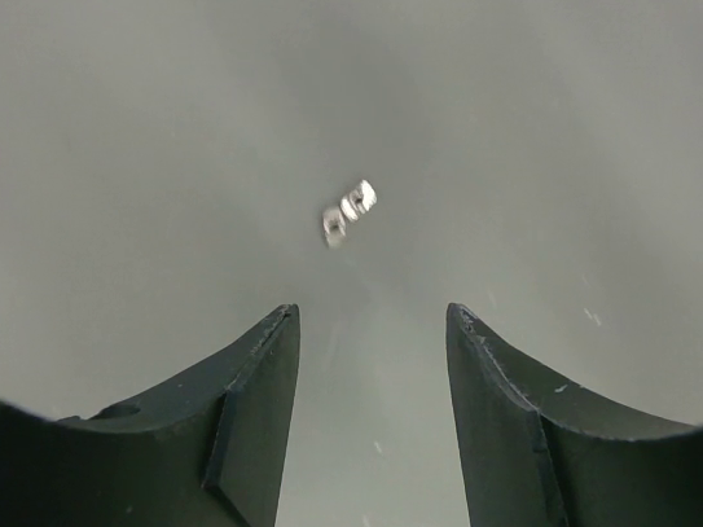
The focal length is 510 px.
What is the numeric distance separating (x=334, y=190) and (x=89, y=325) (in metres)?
0.113

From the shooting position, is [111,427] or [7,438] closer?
[7,438]

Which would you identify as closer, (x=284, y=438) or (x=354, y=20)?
(x=284, y=438)

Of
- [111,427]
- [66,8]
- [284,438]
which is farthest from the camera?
[66,8]

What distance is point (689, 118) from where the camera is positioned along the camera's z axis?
0.211m

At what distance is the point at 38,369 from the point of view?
8.22 inches

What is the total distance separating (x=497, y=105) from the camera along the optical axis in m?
0.207

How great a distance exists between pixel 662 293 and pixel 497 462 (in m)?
0.174

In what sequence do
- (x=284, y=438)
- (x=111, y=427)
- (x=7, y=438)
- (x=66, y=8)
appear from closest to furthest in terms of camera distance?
(x=7, y=438), (x=111, y=427), (x=284, y=438), (x=66, y=8)

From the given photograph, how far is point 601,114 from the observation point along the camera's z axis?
0.687 ft

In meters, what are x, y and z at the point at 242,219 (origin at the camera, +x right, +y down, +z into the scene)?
(-0.044, -0.018, 0.207)

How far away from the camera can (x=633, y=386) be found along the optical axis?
22.1 centimetres

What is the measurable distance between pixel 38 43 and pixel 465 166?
0.577ft

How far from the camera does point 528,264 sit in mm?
214

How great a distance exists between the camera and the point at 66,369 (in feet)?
0.687

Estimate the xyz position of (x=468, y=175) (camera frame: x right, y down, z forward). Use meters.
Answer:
(0.049, -0.037, 0.209)

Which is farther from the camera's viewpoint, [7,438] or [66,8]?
[66,8]

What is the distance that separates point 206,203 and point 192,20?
0.073 metres

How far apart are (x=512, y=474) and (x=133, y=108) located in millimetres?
191

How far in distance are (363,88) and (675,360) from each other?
182mm

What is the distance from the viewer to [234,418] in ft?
0.276

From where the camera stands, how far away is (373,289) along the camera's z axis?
8.35 inches

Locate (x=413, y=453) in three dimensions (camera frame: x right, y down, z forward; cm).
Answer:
(2.7, 8.2, 22.0)
